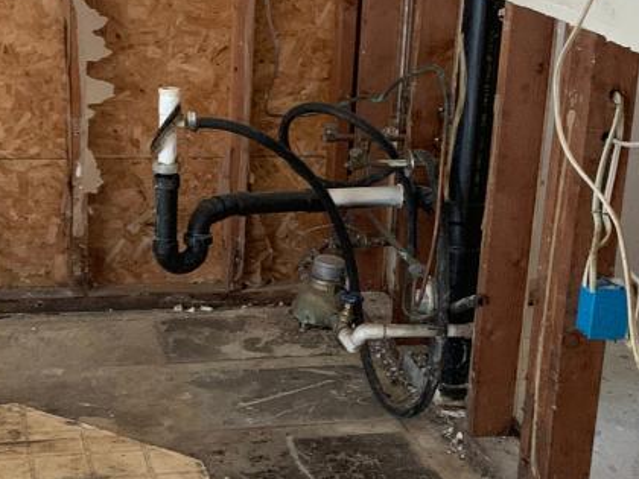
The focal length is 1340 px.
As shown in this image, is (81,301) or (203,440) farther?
(81,301)

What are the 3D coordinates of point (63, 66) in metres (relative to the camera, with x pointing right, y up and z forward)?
(-0.77, 0.52, 3.99)

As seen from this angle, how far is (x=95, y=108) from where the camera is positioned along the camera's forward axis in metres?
4.04

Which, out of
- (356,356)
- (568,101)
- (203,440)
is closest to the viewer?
(568,101)

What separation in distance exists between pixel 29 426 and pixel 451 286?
3.69 ft

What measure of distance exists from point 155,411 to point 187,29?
1241mm

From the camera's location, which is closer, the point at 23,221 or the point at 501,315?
the point at 501,315

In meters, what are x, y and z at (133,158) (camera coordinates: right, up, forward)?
(-0.58, 0.25, 4.13)

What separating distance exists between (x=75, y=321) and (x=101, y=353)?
27 centimetres

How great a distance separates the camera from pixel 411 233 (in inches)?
141

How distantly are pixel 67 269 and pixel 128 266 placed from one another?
20 cm

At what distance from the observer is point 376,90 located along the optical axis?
4.08 m

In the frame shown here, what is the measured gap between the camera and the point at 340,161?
423 centimetres

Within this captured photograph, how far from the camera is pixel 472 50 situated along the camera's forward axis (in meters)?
3.37

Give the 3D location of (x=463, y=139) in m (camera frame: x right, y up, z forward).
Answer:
(0.36, 0.25, 3.38)

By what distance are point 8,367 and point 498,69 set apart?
1564 millimetres

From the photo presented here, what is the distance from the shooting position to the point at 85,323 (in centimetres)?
405

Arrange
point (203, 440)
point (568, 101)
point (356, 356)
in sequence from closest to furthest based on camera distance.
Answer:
point (568, 101) → point (203, 440) → point (356, 356)

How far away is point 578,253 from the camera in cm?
279

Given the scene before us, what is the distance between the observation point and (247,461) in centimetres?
321

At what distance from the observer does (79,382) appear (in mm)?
3613

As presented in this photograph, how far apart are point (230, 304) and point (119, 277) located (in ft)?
1.20

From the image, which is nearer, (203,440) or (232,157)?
(203,440)
